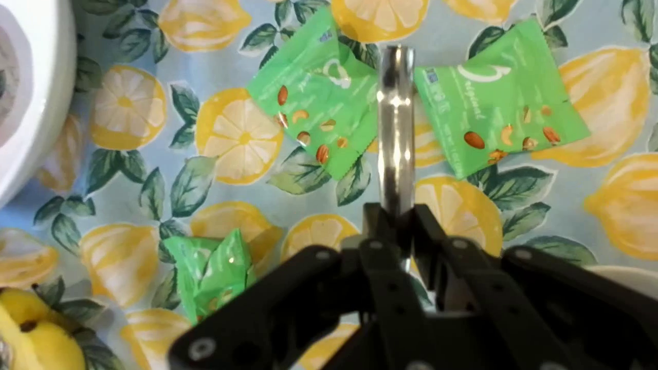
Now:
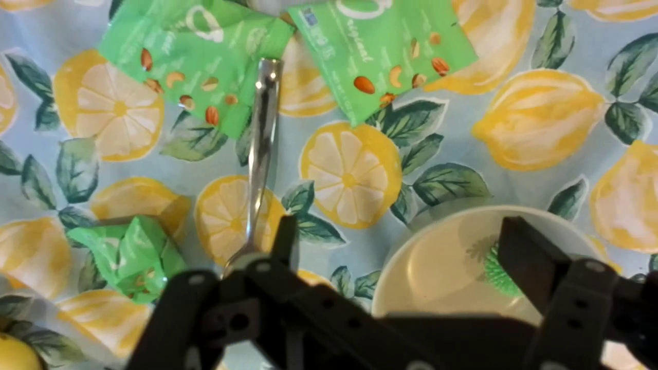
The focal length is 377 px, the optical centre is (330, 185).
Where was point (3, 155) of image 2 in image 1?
[135, 164]
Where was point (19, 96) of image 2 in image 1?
[168, 117]
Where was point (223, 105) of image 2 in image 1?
[334, 146]
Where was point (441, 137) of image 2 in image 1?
[547, 207]
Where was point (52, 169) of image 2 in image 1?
[170, 183]
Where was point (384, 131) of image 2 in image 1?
[487, 193]
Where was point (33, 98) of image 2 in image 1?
[178, 120]
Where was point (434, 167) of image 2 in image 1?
[538, 238]
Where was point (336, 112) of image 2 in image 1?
[441, 166]
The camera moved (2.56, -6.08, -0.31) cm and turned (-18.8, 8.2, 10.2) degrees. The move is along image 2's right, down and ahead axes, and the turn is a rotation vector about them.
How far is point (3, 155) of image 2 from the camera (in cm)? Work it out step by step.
Match in image 1: (135, 164)
Lens distortion: small
Without the rotation = (135, 164) rotated by (18.8, -8.2, -10.2) degrees = (32, 72)
Disparity in y = 72 - 155 = -83 px
Pixels from centre = 72 - 185 = -113 px
Depth = (focal length * move down - pixels from centre * move ahead) / disparity = (377 * (-6.08) - (-113) * (-0.31)) / (-83) = (-2292.16 - 35.03) / (-83) = -2327.19 / (-83) = 28.0 cm
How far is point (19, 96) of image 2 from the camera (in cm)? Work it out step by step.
Match in image 1: (168, 117)
Lens distortion: small
Without the rotation = (168, 117) rotated by (18.8, -8.2, -10.2) degrees = (51, 8)
Disparity in y = 8 - 96 = -88 px
Pixels from centre = 8 - 185 = -177 px
Depth = (focal length * move down - pixels from centre * move ahead) / disparity = (377 * (-6.08) - (-177) * (-0.31)) / (-88) = (-2292.16 - 54.87) / (-88) = -2347.03 / (-88) = 26.7 cm
